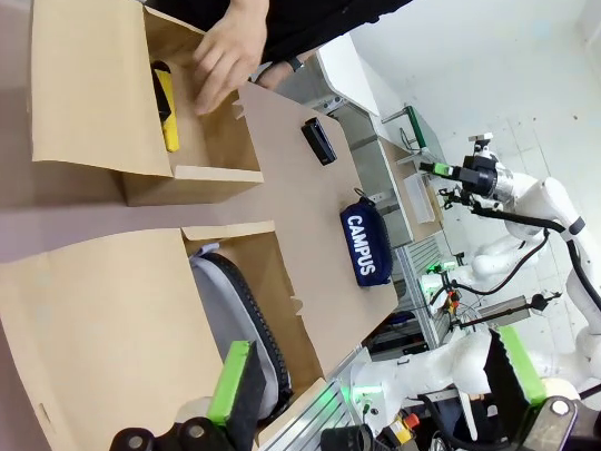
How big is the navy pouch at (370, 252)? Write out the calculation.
True span ≈ 21.3 cm
Endpoints: (357, 202), (379, 284)
Apparent span = √((379 - 357)² + (284 - 202)²) = 85 px
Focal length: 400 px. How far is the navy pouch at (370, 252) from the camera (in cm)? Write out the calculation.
Depth = focal length × true span / apparent span = 400 × 21.3 / 85 = 100.2 cm
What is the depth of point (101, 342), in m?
0.272
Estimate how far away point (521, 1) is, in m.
2.480
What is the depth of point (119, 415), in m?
0.261
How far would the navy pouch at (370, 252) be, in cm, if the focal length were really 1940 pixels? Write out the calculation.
Depth = focal length × true span / apparent span = 1940 × 21.3 / 85 = 486.1 cm
